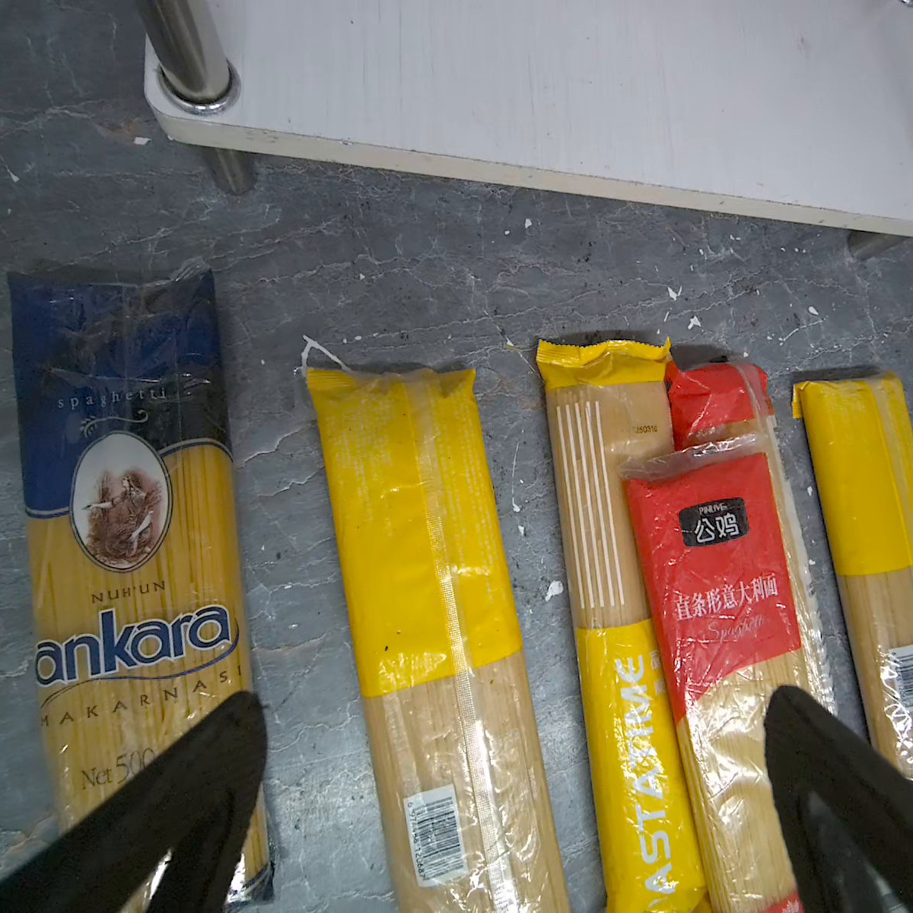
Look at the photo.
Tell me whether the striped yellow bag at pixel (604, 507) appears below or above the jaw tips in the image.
The striped yellow bag at pixel (604, 507) appears above the jaw tips in the image.
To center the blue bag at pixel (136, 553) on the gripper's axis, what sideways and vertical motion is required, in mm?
The in-plane displacement from the gripper axis to the blue bag at pixel (136, 553) amounts to 160 mm left and 52 mm down.
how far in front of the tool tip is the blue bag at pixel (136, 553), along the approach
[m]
Estimated 0.114 m.
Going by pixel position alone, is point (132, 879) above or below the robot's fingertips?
In the 2D image, point (132, 879) is below the robot's fingertips.
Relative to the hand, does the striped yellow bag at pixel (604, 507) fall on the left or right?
I'm going with right.
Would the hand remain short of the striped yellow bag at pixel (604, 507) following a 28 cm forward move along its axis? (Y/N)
N
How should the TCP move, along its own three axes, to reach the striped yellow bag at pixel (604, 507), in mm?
It's 52 mm right, 78 mm down and 181 mm forward.
